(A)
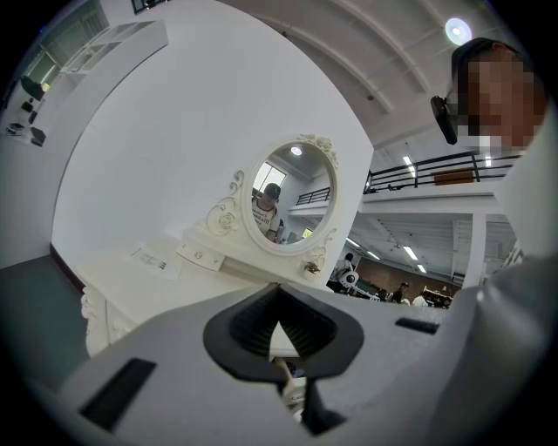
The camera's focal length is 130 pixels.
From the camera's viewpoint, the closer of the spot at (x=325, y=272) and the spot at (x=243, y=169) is the spot at (x=243, y=169).
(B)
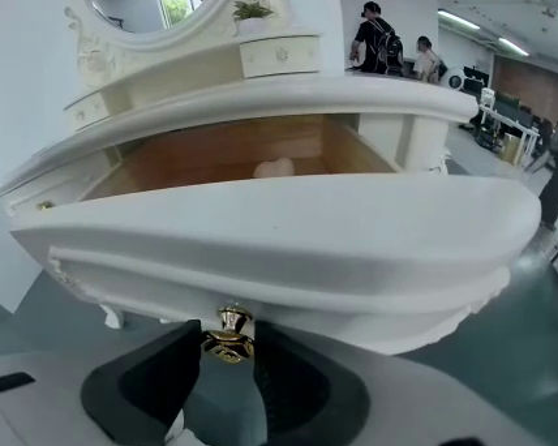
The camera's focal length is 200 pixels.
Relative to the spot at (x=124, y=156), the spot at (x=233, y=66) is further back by 15.6 cm.
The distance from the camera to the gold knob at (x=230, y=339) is 9.2 cm.
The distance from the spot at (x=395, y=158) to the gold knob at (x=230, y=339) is 29.3 cm.
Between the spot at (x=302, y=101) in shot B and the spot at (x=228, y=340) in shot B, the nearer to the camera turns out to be the spot at (x=228, y=340) in shot B.
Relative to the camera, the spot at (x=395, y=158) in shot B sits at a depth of 26.0 cm.
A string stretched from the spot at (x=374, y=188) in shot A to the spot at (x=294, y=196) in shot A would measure 370.8 cm.
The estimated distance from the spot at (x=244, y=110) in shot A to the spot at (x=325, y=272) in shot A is 101.9 cm.
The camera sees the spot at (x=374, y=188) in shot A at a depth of 317.5 cm.
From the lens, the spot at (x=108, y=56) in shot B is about 32.6 cm away.
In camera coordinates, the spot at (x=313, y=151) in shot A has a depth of 69.0 cm.
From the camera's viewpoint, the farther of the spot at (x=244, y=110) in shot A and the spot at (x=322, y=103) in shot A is the spot at (x=322, y=103) in shot A.
